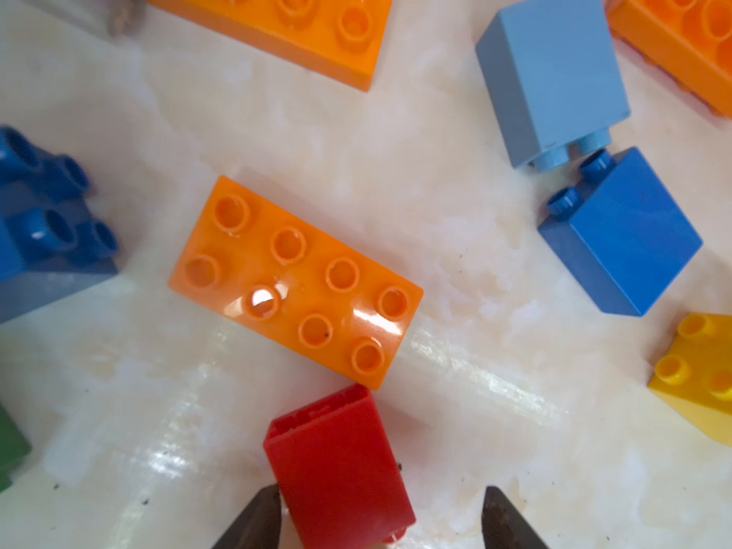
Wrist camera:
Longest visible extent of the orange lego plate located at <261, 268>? 0.062 m
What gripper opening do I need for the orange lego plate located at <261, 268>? 0.031 m
